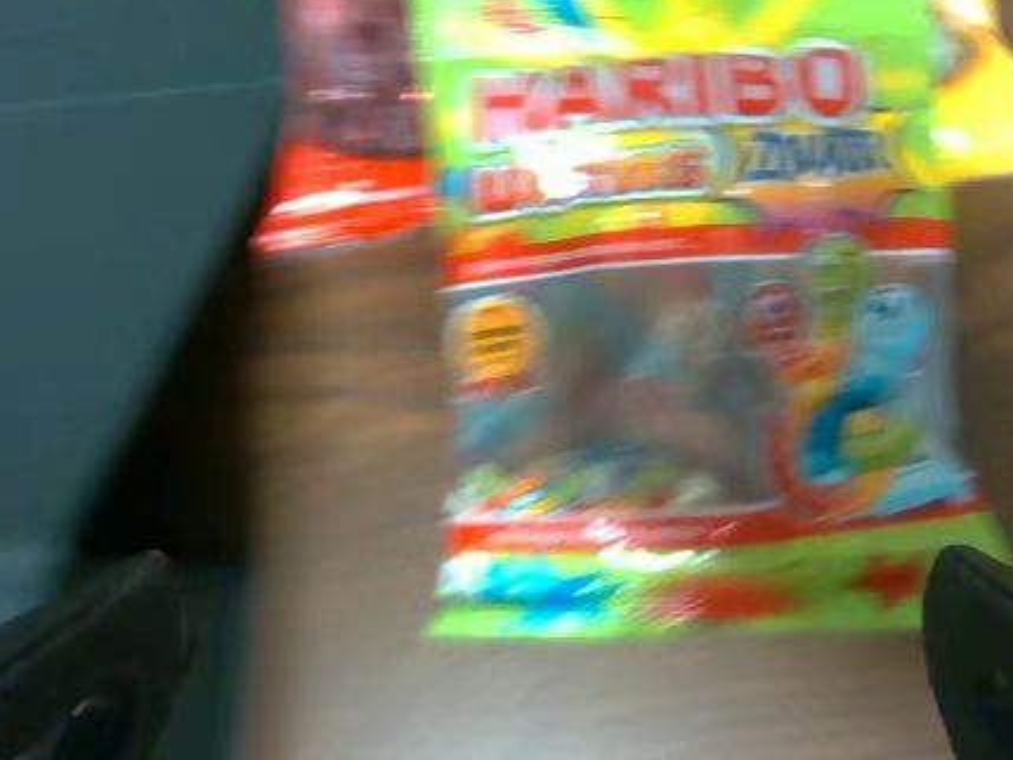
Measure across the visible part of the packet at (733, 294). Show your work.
Physical size ≈ 13.7 cm
Edge pixels: (446, 304), (951, 288)
Size in the image = sqrt((951 - 446)^2 + (304 - 288)^2) = 505 px
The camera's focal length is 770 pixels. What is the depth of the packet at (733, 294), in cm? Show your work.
Distance from the camera = focal length * physical size / size in the image = 770 * 13.7 / 505 = 20.9 cm
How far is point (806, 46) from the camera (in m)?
0.211
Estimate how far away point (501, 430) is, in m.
0.210
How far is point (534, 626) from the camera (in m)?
0.200
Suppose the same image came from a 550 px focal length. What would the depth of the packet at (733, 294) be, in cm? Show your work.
Distance from the camera = focal length * physical size / size in the image = 550 * 13.7 / 505 = 14.9 cm
